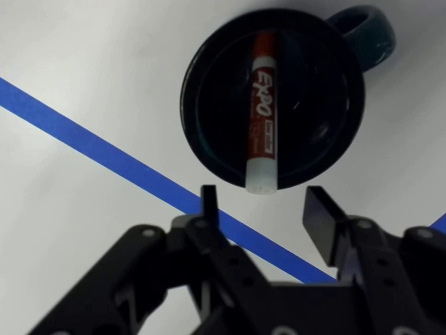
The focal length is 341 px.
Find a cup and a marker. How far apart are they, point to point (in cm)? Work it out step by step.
Cup: at (356, 88), depth ≈ 18.3 cm
Marker: at (263, 102), depth ≈ 20.1 cm
Offset across the image ≈ 4.6 cm
Depth offset = 20.1 - 18.3 = 1.8 cm
Total distance = sqrt(offset across the image^2 + depth offset^2) = sqrt(4.6^2 + 1.8^2) = 4.9 cm
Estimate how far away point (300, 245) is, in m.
0.347
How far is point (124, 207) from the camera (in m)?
0.332
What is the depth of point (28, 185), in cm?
32.4
